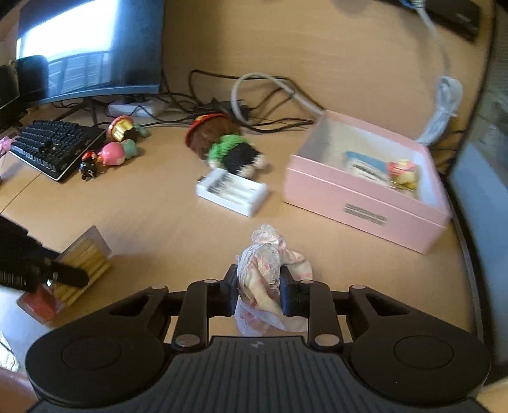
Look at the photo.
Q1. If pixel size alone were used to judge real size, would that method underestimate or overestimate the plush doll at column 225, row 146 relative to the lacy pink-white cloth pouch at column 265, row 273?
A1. underestimate

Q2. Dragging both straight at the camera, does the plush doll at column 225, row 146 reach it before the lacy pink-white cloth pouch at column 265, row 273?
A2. no

